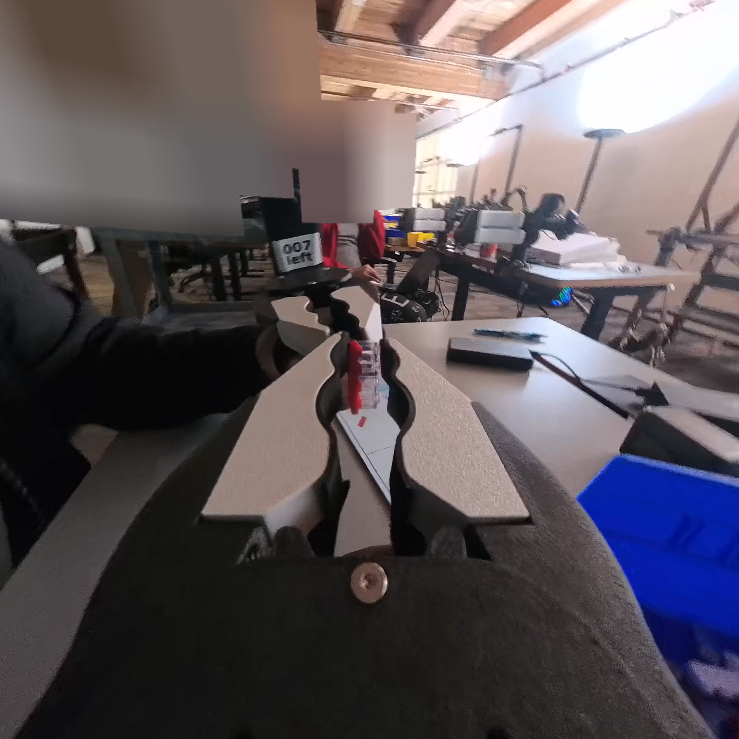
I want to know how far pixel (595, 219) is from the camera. 3.86 m.
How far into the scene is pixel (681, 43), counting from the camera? 2.94 m.
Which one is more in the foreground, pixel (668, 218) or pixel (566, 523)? Pixel (566, 523).
